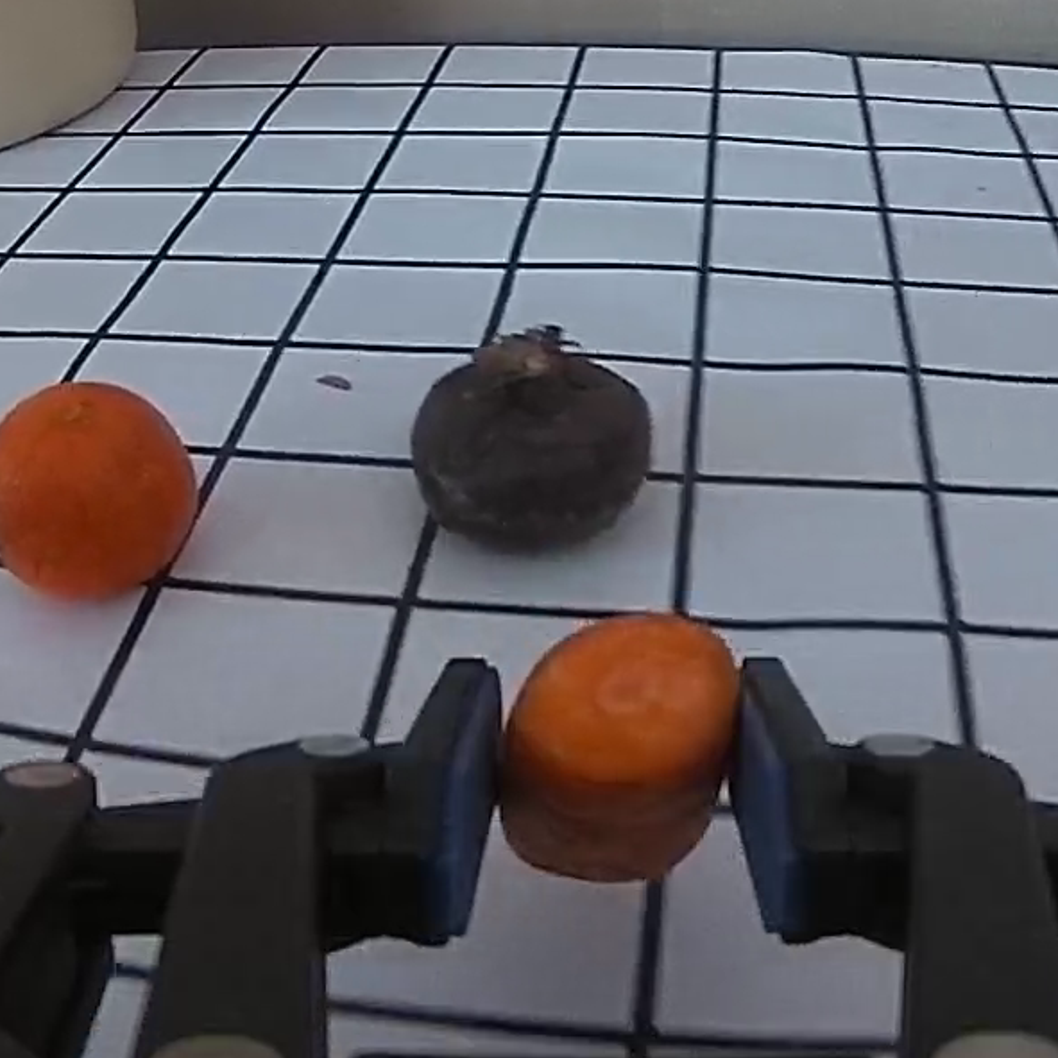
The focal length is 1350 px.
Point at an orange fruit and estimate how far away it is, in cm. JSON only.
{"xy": [85, 471], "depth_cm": 22.0}
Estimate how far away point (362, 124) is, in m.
0.41
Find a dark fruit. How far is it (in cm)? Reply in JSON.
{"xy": [532, 439], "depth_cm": 23.8}
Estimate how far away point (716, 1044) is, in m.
0.16
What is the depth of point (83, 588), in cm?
22.5
